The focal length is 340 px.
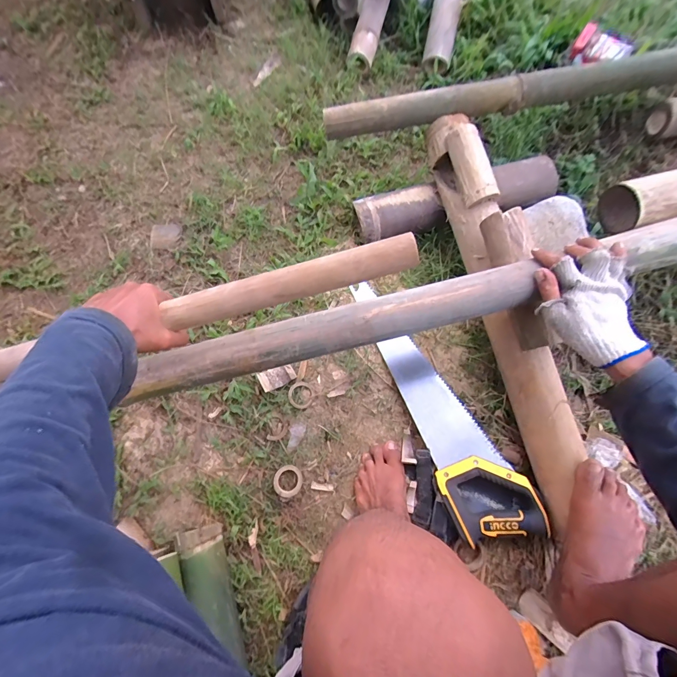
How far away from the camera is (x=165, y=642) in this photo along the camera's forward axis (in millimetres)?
148

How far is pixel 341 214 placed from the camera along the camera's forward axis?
2.614 feet

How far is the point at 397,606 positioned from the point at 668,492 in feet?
1.363

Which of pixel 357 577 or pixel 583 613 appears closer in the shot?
pixel 357 577

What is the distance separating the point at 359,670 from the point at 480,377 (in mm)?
602

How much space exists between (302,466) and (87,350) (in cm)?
43.7

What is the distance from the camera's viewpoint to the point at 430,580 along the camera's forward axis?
6.22 inches

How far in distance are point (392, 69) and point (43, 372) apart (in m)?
1.154

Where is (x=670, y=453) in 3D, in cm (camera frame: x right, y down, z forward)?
(36.8, 12.7, 37.3)

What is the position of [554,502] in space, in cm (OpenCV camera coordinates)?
(35.2, 26.7, 54.9)

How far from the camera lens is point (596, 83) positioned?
0.689m

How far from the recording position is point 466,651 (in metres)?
0.137

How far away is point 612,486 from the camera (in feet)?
1.670

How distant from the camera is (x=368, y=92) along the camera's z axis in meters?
0.953

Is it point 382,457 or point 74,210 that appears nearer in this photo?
point 382,457

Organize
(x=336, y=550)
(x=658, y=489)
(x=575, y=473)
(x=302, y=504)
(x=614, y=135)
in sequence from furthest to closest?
1. (x=614, y=135)
2. (x=302, y=504)
3. (x=575, y=473)
4. (x=658, y=489)
5. (x=336, y=550)

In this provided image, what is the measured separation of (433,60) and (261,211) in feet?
2.233

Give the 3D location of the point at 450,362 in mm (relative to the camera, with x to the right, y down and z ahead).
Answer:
(225, 48, 674)

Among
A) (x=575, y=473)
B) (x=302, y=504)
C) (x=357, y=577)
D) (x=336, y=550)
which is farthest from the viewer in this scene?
(x=302, y=504)

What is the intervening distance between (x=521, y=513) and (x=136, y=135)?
1246mm

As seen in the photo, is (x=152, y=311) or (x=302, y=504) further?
(x=302, y=504)

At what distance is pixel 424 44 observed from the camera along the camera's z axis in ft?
3.342

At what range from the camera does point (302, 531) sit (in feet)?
2.015
